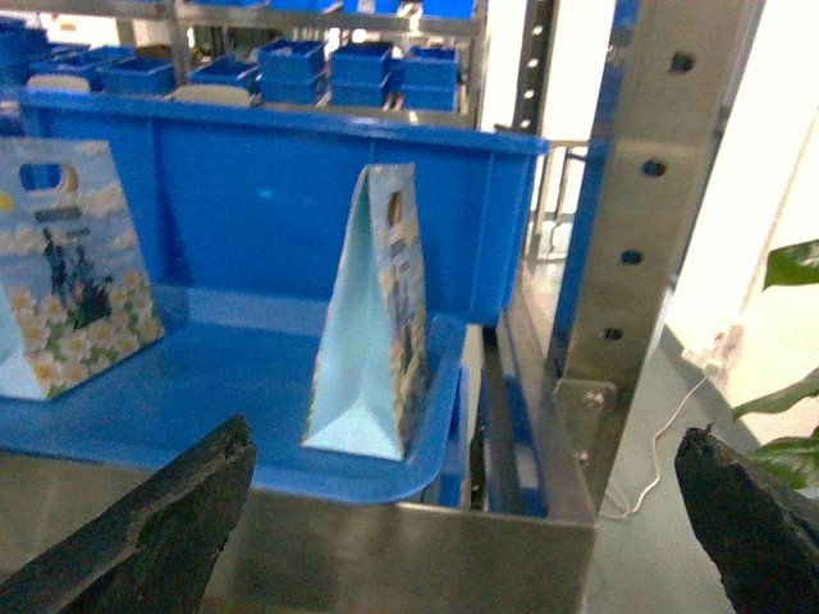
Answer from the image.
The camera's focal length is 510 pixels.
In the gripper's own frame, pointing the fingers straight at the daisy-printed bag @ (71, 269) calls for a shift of 24 cm to the left and 7 cm down.
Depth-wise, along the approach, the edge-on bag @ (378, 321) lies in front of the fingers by 16 cm.
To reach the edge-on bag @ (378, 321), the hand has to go left.
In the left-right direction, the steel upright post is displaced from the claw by 11 cm to the right.
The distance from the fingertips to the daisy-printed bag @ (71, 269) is 34 cm.
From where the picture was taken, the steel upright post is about 28 cm away.
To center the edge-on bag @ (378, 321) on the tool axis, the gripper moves 3 cm to the left and 7 cm down.
